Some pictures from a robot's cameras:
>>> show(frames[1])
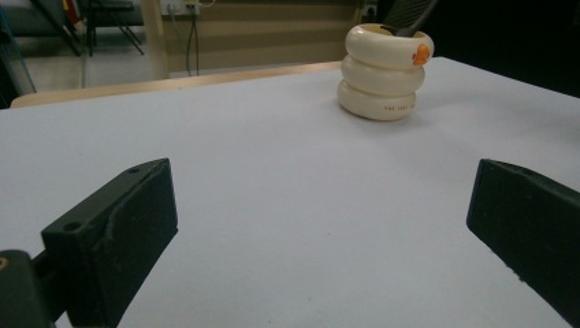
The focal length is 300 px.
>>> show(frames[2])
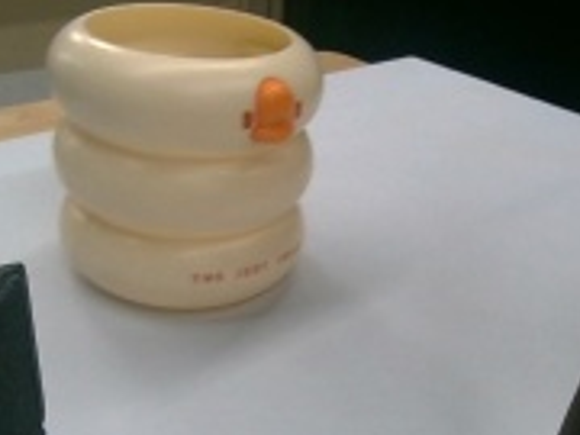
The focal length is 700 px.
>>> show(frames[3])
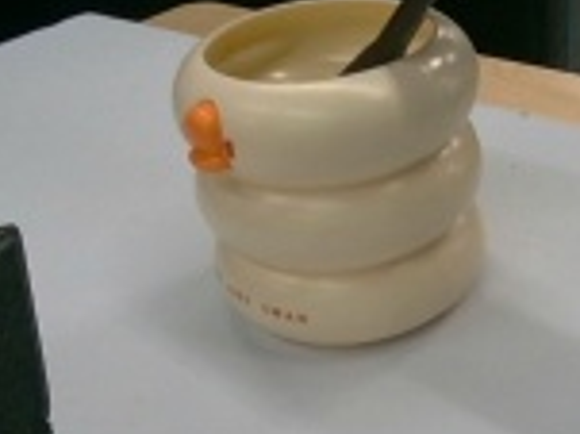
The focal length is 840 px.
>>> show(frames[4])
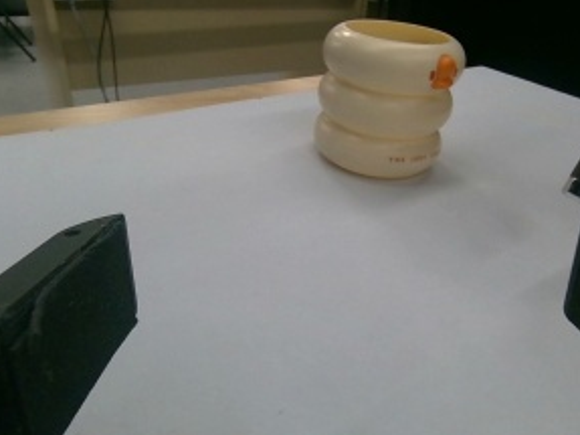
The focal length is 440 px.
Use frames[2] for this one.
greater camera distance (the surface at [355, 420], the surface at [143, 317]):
surface at [143, 317]
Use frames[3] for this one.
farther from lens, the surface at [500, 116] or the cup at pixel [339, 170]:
surface at [500, 116]
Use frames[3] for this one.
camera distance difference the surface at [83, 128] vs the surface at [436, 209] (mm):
226
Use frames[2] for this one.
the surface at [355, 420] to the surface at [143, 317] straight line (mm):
94
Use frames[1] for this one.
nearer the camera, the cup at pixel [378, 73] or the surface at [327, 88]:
cup at pixel [378, 73]
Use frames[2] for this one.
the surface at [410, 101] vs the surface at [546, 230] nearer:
surface at [546, 230]
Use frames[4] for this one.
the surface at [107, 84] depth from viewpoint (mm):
1471
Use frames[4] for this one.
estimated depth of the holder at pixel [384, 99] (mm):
302
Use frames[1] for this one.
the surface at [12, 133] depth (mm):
286
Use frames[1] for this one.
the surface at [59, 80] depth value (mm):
2190
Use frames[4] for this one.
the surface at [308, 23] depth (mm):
1723
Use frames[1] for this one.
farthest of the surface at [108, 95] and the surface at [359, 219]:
surface at [108, 95]
